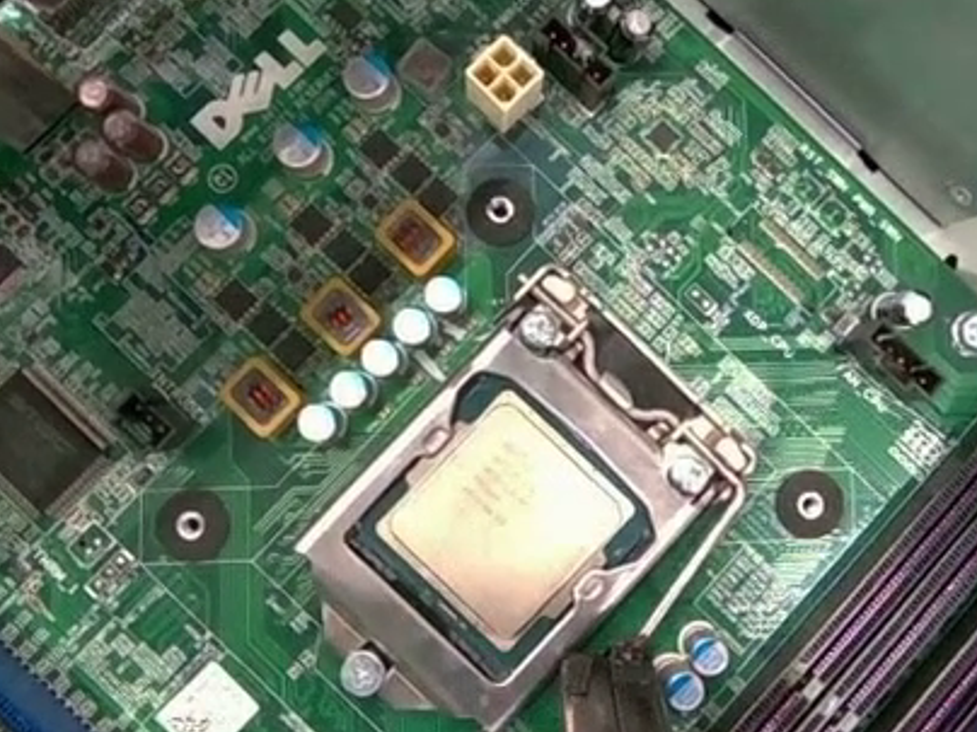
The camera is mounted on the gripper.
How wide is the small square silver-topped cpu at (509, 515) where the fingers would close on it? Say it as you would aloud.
three centimetres

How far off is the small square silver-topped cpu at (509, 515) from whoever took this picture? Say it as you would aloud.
sixteen centimetres

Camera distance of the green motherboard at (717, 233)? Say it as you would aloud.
seventeen centimetres

